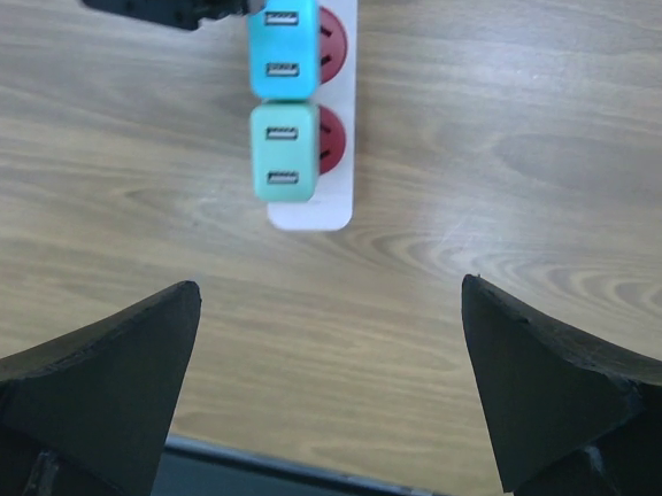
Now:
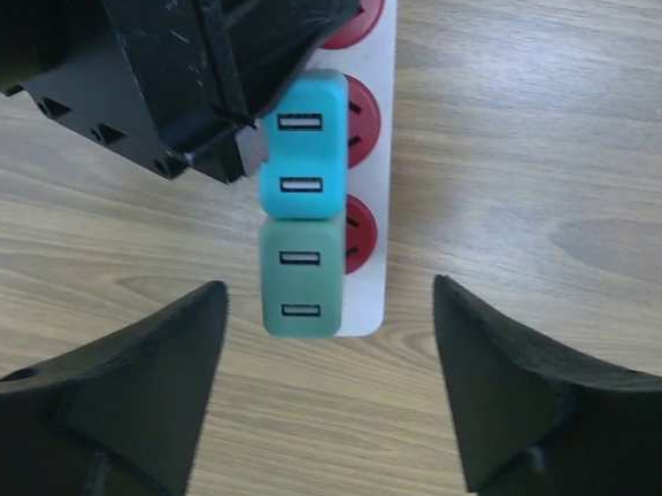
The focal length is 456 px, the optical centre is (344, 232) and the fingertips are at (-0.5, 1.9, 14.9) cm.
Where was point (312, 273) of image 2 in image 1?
[291, 147]
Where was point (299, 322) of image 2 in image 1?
[281, 188]
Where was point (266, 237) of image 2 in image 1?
[256, 116]
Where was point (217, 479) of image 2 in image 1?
[209, 378]
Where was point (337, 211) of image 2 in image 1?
[310, 95]
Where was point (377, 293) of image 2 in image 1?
[346, 192]
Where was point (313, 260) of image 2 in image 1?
[292, 136]
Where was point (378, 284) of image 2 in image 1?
[347, 185]
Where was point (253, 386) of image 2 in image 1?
[243, 288]
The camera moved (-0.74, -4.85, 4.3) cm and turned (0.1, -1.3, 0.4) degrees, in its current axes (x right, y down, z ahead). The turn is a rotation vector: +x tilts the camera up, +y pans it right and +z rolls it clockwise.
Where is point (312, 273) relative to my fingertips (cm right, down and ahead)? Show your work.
Match in image 1: (291, 147)
Lens distortion: small
Corrected for the turn = (291, 147) rotated by (-0.1, 1.3, -0.4) degrees = (301, 148)
Parallax in y = 148 - 273 = -125 px
Pixels from centre = 148 - 232 = -84 px
Depth = (focal length · move down - pixels from centre · move ahead) / parallax = (456 · (-4.85) - (-84) · 4.3) / (-125) = (-2211.6 - (-361.2)) / (-125) = -1850.4 / (-125) = 14.8 cm
Right of the camera = (x - centre x) · depth / focal length = (312 - 344) · 14.8 / 456 = -1.0 cm
Down from the camera = (y - centre y) · depth / focal length = (273 - 232) · 14.8 / 456 = 1.3 cm
From the fingertips = (right, down, depth) - fingertips = (-1.0, 1.3, 14.8) - (-0.5, 1.9, 14.9) = (-0.5, -0.6, -0.1) cm
Would the fingertips close on that exact spot? yes
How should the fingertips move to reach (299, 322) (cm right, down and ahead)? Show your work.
Match in image 1: (281, 188)
Lens distortion: small
Corrected for the turn = (281, 188) rotated by (-0.1, 1.3, -0.4) degrees = (291, 189)
Parallax in y = 189 - 322 = -133 px
Pixels from centre = 189 - 232 = -43 px
Depth = (focal length · move down - pixels from centre · move ahead) / parallax = (456 · (-4.85) - (-43) · 4.3) / (-133) = (-2211.6 - (-184.9)) / (-133) = -2026.7 / (-133) = 15.2 cm
Right of the camera = (x - centre x) · depth / focal length = (299 - 344) · 15.2 / 456 = -1.5 cm
Down from the camera = (y - centre y) · depth / focal length = (322 - 232) · 15.2 / 456 = 3.0 cm
From the fingertips = (right, down, depth) - fingertips = (-1.5, 3.0, 15.2) - (-0.5, 1.9, 14.9) = (-1.0, 1.1, 0.3) cm
Would the fingertips close on that exact spot? yes
